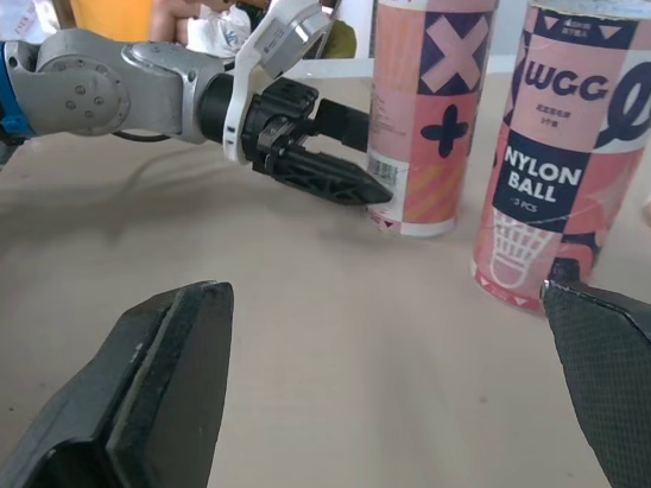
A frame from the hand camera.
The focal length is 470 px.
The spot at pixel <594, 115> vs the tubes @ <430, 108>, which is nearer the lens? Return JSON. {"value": "spot at pixel <594, 115>"}
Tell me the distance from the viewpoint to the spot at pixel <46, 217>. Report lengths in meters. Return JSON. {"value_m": 0.305}
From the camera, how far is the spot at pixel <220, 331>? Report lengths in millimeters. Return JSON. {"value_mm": 89}
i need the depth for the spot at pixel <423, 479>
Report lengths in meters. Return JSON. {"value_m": 0.169}
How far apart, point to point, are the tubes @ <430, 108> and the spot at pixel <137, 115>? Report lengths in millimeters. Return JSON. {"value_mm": 195}
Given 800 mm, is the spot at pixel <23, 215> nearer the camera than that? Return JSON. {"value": true}
